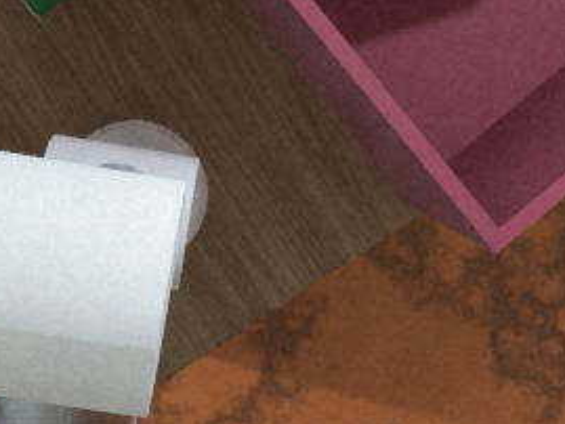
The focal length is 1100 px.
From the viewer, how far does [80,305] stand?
0.28m

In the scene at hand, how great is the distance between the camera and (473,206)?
1.613 ft

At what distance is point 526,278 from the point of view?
136.8 centimetres

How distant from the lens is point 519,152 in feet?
1.93

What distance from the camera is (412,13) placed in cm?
69.7

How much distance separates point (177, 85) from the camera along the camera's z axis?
2.285 feet
